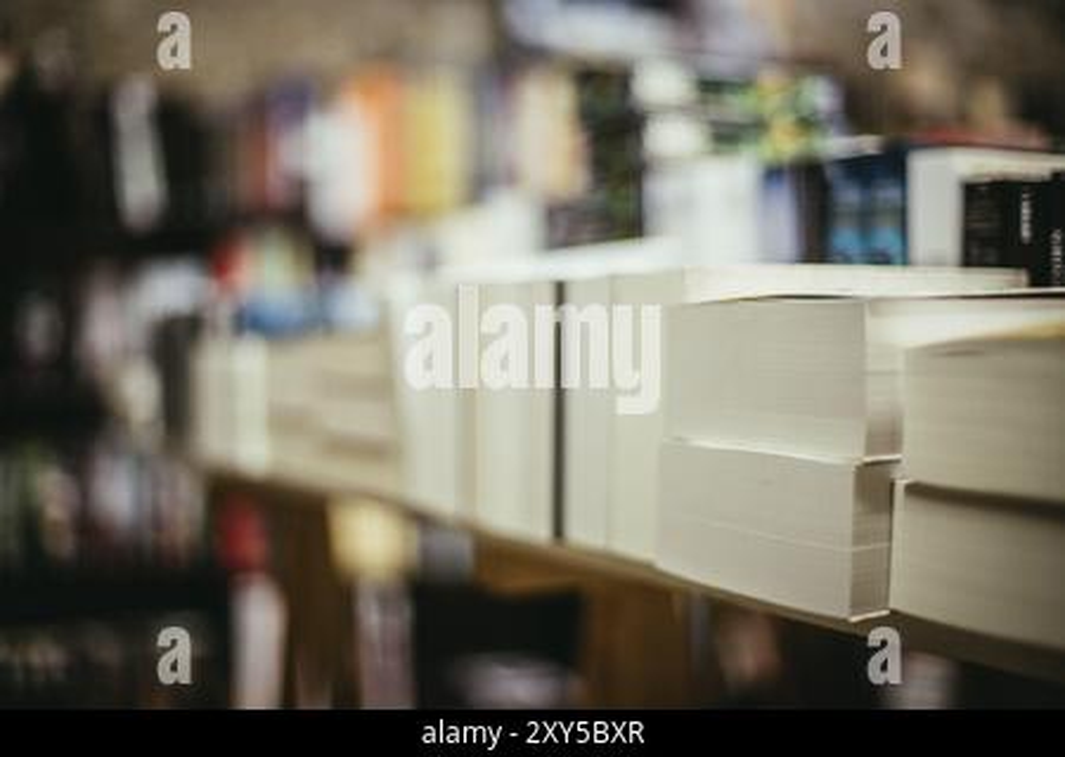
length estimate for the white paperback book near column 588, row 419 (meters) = 0.19
